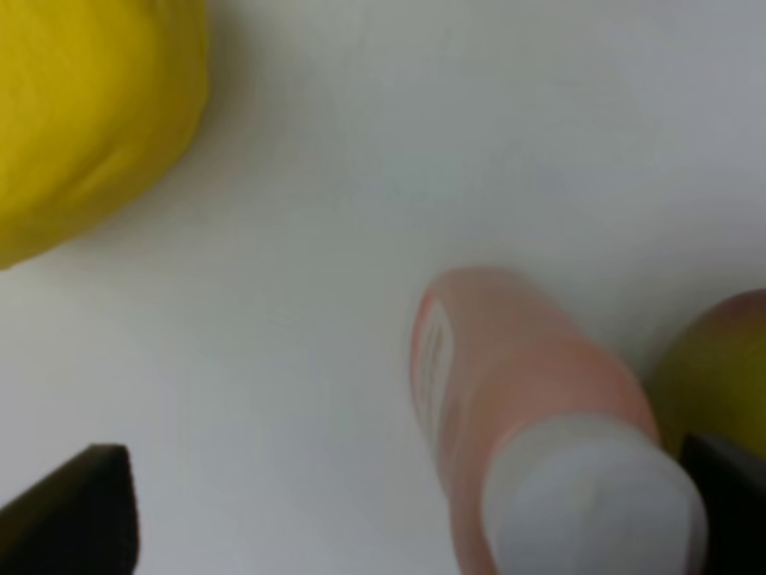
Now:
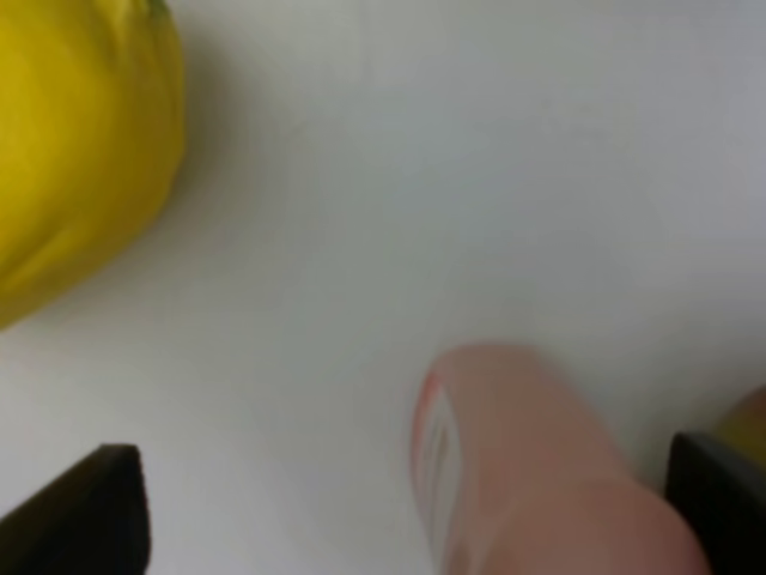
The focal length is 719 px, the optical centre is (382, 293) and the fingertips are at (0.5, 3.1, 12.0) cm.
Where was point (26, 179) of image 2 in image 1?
[88, 106]
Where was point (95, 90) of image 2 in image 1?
[141, 31]
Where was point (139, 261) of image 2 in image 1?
[163, 197]
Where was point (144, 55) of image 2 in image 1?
[177, 4]
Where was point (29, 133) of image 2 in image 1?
[88, 66]
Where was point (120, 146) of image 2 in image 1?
[160, 81]
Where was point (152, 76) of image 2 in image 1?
[184, 22]
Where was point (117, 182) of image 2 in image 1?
[157, 112]
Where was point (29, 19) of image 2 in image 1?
out of view
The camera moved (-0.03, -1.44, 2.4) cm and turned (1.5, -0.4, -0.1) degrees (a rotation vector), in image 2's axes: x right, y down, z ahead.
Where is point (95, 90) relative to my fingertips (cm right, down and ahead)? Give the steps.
Match in image 1: (141, 31)
Lens distortion: small
Corrected for the turn = (141, 31) rotated by (-1.5, 0.4, 0.1) degrees = (149, 52)
Disparity in x = 149 - 95 = 54 px
Pixels from centre = 149 - 382 = -233 px
Depth = (focal length * move right - pixels from centre * move ahead) / disparity = (719 * (-0.03) - (-233) * 2.4) / 54 = (-21.57 - (-559.2)) / 54 = 537.63 / 54 = 10.0 cm
Right of the camera = (x - centre x) * depth / focal length = (95 - 382) * 10.0 / 719 = -4.0 cm
Down from the camera = (y - centre y) * depth / focal length = (90 - 293) * 10.0 / 719 = -2.8 cm
Offset = (right, down, depth) - fingertips = (-4.0, -2.8, 10.0) - (0.5, 3.1, 12.0) = (-4.5, -5.9, -2.0) cm
Is that point where the fingertips would close? no
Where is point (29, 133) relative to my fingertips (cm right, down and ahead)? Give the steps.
Match in image 1: (88, 66)
Lens distortion: small
Corrected for the turn = (88, 66) rotated by (-1.5, 0.4, 0.1) degrees = (96, 87)
Disparity in x = 96 - 29 = 67 px
Pixels from centre = 96 - 382 = -286 px
Depth = (focal length * move right - pixels from centre * move ahead) / disparity = (719 * (-0.03) - (-286) * 2.4) / 67 = (-21.57 - (-686.4)) / 67 = 664.83 / 67 = 9.9 cm
Right of the camera = (x - centre x) * depth / focal length = (29 - 382) * 9.9 / 719 = -4.9 cm
Down from the camera = (y - centre y) * depth / focal length = (133 - 293) * 9.9 / 719 = -2.2 cm
Offset = (right, down, depth) - fingertips = (-4.9, -2.2, 9.9) - (0.5, 3.1, 12.0) = (-5.4, -5.3, -2.1) cm
Is that point where the fingertips would close? no
